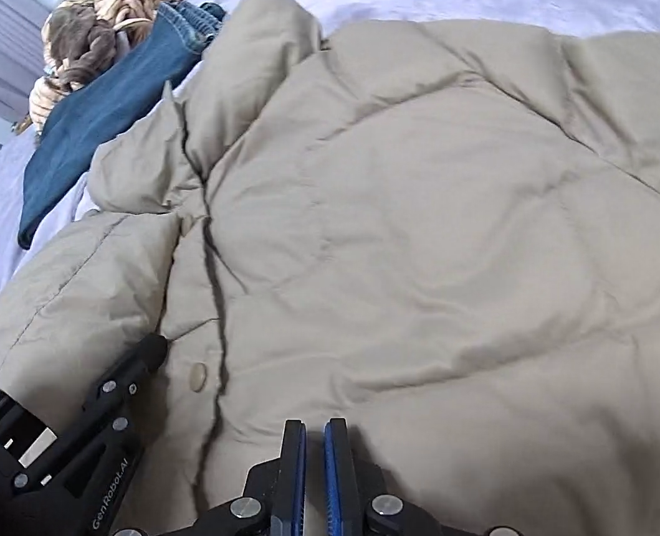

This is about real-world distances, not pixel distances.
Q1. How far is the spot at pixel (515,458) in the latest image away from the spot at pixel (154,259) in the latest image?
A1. 0.189 metres.

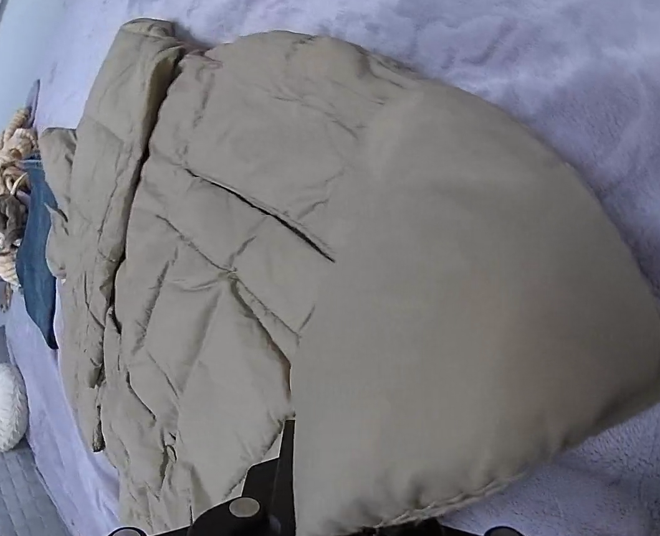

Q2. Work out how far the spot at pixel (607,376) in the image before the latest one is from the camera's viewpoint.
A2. 0.085 metres.

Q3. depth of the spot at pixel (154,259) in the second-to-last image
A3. 0.192 metres.

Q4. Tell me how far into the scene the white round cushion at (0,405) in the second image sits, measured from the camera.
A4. 1.003 metres.

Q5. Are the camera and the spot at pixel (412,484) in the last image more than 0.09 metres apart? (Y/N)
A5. N.

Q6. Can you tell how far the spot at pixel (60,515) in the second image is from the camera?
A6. 0.931 metres.

